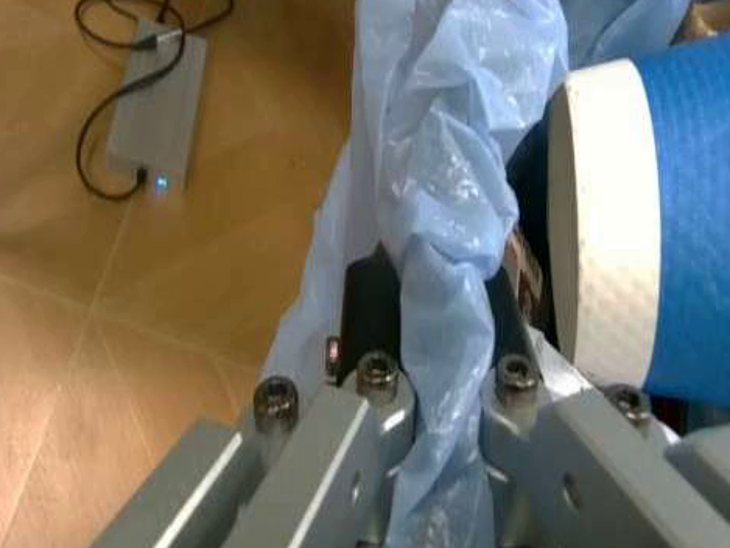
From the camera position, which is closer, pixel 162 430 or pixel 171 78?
pixel 162 430

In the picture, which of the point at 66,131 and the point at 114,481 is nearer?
the point at 114,481

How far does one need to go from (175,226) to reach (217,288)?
11.7 centimetres

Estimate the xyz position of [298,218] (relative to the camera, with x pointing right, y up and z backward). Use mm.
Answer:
(-134, 85, -1041)

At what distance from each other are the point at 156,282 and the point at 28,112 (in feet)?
1.06

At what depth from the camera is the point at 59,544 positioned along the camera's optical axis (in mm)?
744

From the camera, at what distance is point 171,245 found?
929 mm

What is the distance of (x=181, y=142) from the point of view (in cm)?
95.3

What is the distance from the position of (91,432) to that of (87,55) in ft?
1.77

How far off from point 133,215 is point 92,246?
0.08m

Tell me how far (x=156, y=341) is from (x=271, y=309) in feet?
0.66

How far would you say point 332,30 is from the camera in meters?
1.24

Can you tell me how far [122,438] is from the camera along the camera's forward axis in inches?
31.92

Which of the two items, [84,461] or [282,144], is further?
[282,144]

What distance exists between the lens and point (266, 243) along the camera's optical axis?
1000 mm

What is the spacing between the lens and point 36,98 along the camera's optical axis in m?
0.92

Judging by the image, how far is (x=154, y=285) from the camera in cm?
89.6

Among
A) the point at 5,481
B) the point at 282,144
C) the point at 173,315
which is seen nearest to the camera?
the point at 5,481

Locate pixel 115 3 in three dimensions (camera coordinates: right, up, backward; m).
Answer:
(-0.509, 0.415, -1.034)

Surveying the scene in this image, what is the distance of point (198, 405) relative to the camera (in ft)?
2.83

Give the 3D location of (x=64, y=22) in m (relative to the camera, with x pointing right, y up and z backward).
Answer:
(-0.580, 0.365, -0.979)

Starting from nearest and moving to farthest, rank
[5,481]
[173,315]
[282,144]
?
[5,481] < [173,315] < [282,144]

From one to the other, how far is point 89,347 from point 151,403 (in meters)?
0.12
